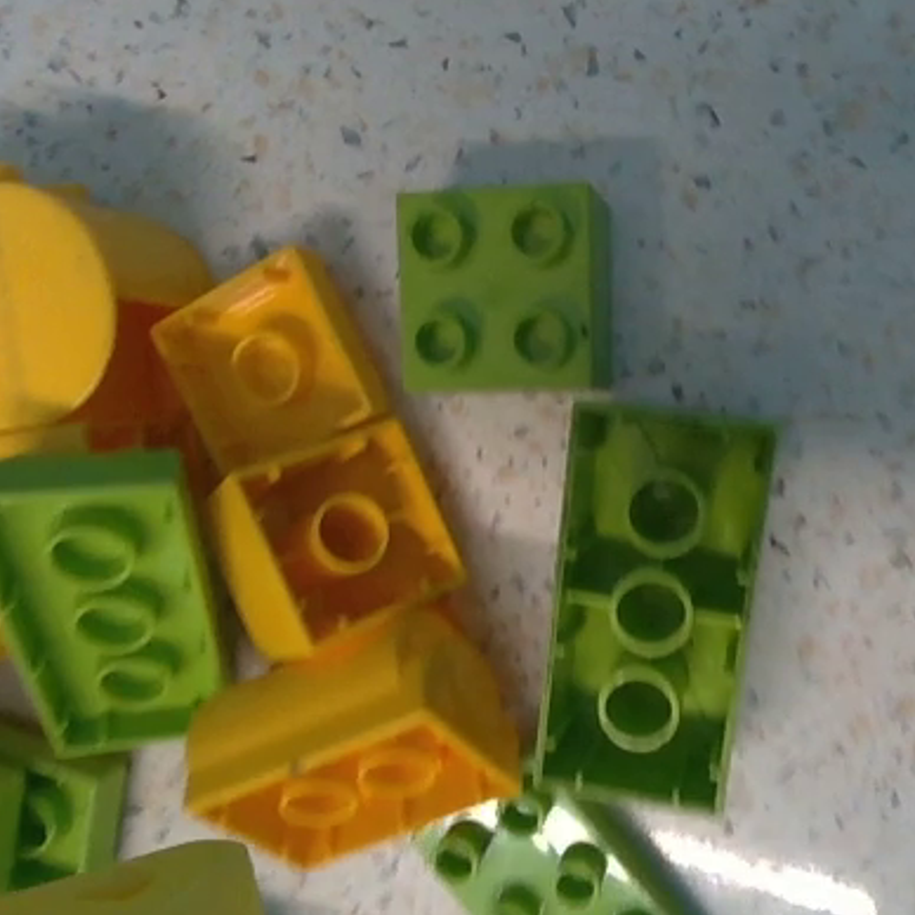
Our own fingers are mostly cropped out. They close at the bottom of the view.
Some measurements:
Along the tool axis, the slanted green brick at pixel (83,545) sits beyond the tool tip by 6.5 centimeters.
Along the tool axis, the pale-green studded plastic brick at pixel (71,798) sits beyond the tool tip by 7.4 centimeters.
Lining the jaws up with the slanted green brick at pixel (83,545) requires a translation of 8.6 centimeters to the left and 0.5 centimeters up.
